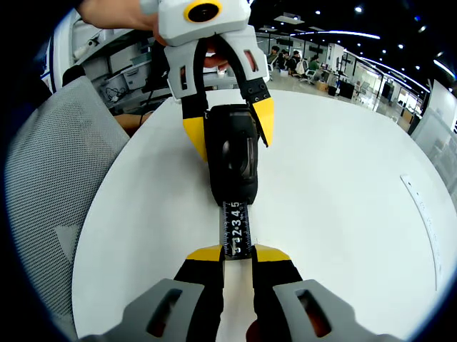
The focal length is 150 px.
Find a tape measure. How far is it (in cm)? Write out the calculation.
Position in the image: (237, 233)
Opposite edges: (223, 230), (249, 230)
Apparent span = 249 - 223 = 26 px
Physical span ≈ 2.2 cm
Depth = focal length × physical span / apparent span = 150 × 2.2 / 26 = 12.7 cm
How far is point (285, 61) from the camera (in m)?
4.045
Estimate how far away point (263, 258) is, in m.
0.084
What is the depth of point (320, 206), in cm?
15.0
